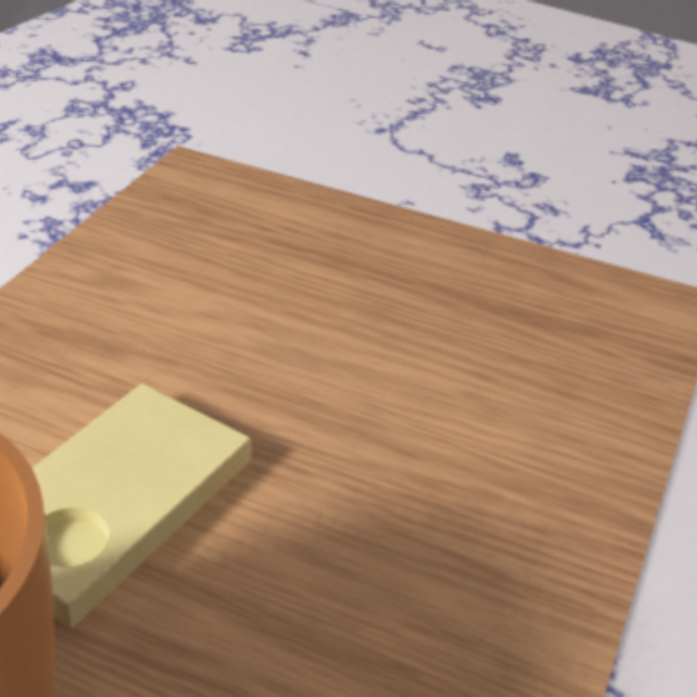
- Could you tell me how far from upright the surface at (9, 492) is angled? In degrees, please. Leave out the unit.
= 0
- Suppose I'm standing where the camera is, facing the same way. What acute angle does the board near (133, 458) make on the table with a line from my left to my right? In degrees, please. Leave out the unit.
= 58
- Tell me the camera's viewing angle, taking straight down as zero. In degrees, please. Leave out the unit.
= 53
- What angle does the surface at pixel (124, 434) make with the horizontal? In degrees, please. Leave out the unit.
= 0
